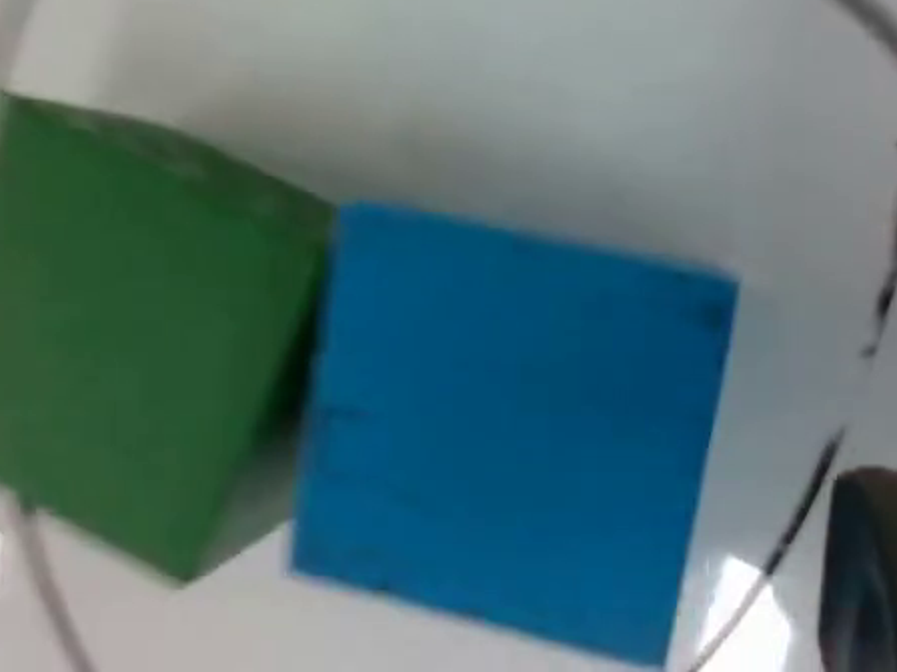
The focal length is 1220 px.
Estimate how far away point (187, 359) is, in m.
0.160
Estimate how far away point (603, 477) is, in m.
0.149
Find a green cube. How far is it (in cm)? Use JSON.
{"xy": [115, 335], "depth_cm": 16.1}
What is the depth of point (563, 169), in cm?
19.9
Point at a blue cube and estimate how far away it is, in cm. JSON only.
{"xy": [513, 421], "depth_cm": 15.1}
